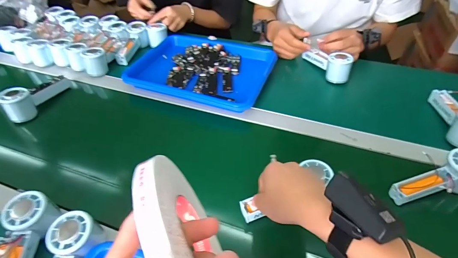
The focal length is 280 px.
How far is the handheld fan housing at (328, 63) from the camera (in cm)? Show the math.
Edge pixels: (301, 55), (353, 61)
Actual size: about 13.5 cm
Apparent size = sqrt((353 - 301)^2 + (61 - 55)^2) = 52 px
Depth = focal length * actual size / apparent size = 280 * 13.5 / 52 = 72.7 cm
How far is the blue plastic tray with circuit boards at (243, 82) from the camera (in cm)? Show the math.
Edge pixels: (130, 64), (259, 92)
Actual size: about 34.7 cm
Apparent size = sqrt((259 - 130)^2 + (92 - 64)^2) = 132 px
Depth = focal length * actual size / apparent size = 280 * 34.7 / 132 = 73.6 cm
